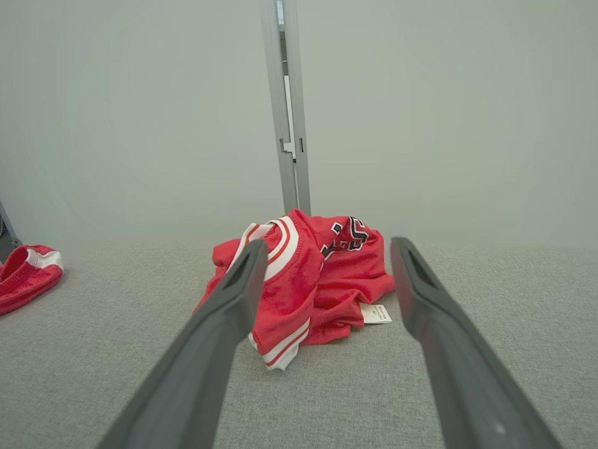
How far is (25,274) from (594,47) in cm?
110.7

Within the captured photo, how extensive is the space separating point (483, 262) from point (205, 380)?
0.45m

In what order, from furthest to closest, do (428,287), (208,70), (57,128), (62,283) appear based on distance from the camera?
1. (57,128)
2. (208,70)
3. (62,283)
4. (428,287)

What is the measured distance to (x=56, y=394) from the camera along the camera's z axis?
0.28m

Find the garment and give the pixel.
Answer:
[323, 280]

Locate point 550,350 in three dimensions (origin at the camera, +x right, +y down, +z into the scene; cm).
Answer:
(23.0, 11.6, 26.4)

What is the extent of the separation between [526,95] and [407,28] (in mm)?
304

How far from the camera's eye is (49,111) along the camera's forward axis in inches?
35.56

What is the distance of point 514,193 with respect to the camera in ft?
2.39

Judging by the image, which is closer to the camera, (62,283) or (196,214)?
(62,283)

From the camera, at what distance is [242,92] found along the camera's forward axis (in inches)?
30.59

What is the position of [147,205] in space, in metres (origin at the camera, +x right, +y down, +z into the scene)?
(-0.458, -0.057, 0.962)

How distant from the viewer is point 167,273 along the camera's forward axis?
0.46 metres

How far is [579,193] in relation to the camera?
697 mm

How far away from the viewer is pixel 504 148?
698mm

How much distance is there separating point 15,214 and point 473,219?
4.778 ft

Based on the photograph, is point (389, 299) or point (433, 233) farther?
point (433, 233)

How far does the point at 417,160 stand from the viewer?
752mm
